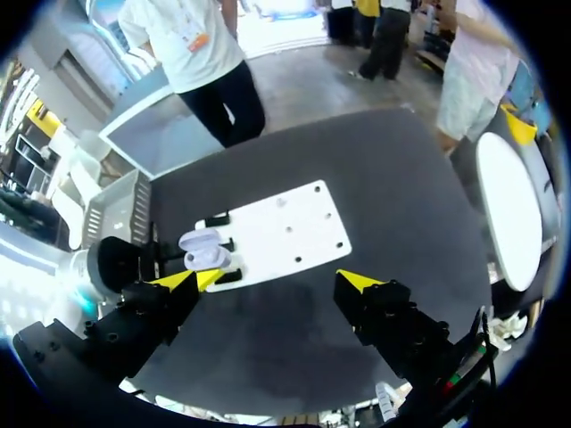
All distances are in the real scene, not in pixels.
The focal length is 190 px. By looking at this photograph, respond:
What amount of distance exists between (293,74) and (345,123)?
5.706ft

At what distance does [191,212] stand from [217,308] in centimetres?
23.0

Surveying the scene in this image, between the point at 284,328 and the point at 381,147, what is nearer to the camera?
the point at 284,328

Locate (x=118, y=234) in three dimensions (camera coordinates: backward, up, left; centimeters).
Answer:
(-46.0, -8.8, 51.4)

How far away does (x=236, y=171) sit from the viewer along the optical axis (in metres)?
0.44

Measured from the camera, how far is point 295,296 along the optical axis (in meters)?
0.32

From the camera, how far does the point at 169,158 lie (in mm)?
1522

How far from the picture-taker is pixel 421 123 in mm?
387

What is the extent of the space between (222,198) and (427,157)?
0.53 metres

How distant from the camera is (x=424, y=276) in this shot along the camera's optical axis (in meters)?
0.27

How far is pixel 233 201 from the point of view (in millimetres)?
413

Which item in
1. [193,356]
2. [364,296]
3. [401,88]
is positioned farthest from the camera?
[401,88]

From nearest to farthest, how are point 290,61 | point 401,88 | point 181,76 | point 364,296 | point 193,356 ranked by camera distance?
point 364,296 < point 193,356 < point 181,76 < point 401,88 < point 290,61

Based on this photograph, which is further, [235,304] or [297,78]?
[297,78]

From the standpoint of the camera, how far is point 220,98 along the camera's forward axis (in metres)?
0.76

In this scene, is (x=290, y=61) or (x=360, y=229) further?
(x=290, y=61)

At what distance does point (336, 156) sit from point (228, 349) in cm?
47.8

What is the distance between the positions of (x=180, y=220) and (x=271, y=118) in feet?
4.29

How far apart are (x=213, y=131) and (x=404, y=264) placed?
3.273ft

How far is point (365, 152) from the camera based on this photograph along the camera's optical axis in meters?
0.39

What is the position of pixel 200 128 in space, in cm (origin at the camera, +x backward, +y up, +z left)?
(-155.5, 74.0, 69.1)

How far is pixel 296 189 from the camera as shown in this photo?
388mm

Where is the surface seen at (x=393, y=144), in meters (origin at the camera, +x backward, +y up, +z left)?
(-0.385, 0.158, -0.294)
